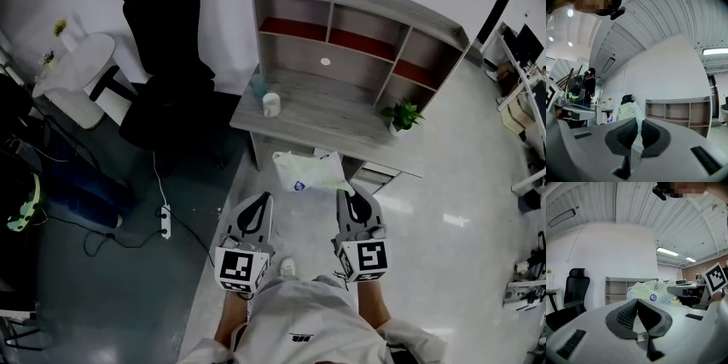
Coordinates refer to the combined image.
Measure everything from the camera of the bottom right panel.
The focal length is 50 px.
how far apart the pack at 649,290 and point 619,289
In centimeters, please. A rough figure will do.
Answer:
Around 82 cm
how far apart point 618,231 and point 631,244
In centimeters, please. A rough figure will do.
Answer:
Around 51 cm
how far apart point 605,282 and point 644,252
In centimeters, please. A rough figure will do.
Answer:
Around 94 cm
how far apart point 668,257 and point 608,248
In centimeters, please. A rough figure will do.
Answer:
Around 347 cm
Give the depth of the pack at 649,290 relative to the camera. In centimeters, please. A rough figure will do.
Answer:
Around 16 cm
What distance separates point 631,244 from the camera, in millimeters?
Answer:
Around 1081 mm
